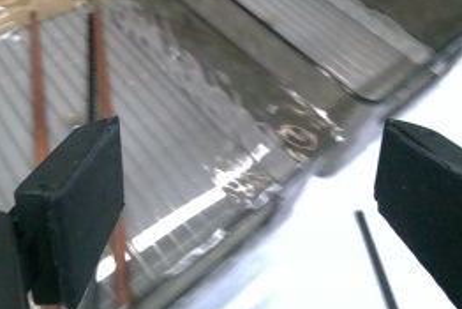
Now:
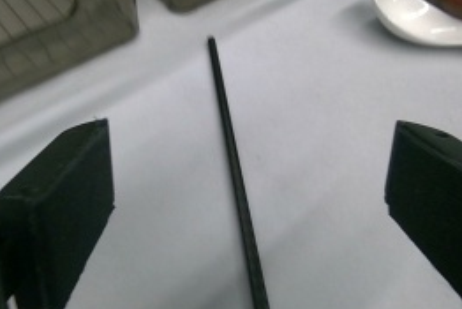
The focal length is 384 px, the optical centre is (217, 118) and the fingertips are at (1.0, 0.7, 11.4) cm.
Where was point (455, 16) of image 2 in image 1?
out of view
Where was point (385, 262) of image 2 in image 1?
out of view
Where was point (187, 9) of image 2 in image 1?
[333, 171]
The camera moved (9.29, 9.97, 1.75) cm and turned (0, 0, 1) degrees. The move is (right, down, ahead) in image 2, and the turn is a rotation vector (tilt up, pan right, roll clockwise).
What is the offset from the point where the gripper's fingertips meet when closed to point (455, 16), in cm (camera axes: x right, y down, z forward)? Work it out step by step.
In image 1: out of view, so can't triangulate
Estimated depth ~ 23.2 cm
Right of the camera ~ 14.6 cm
Down from the camera ~ -6.2 cm
From the fingertips = (right, down, depth) - fingertips = (14.6, -6.2, 23.2) - (1.0, 0.7, 11.4) = (13.6, -6.9, 11.8) cm
Would the fingertips close on that exact spot? no
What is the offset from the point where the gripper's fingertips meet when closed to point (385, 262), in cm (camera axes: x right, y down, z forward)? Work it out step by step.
In image 1: out of view, so can't triangulate
Estimated depth ~ 15.2 cm
Right of the camera = (x - centre x) * depth / focal length = (385 - 217) * 15.2 / 384 = 6.6 cm
Down from the camera = (y - centre y) * depth / focal length = (262 - 118) * 15.2 / 384 = 5.7 cm
From the fingertips = (right, down, depth) - fingertips = (6.6, 5.7, 15.2) - (1.0, 0.7, 11.4) = (5.6, 5.0, 3.8) cm
Would the fingertips close on that exact spot? no
